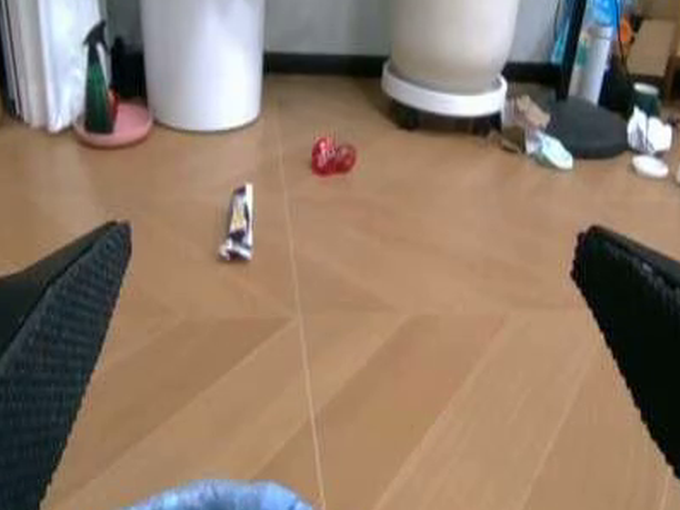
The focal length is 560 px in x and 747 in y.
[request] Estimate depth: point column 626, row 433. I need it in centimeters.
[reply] 85.2 centimeters.
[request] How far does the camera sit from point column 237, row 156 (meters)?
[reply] 1.466 meters.
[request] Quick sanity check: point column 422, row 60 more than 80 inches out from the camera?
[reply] No.
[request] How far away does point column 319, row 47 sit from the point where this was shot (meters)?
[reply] 2.054 meters.
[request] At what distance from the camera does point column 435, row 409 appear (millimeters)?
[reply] 851 millimeters.
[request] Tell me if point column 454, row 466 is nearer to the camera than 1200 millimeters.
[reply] Yes.
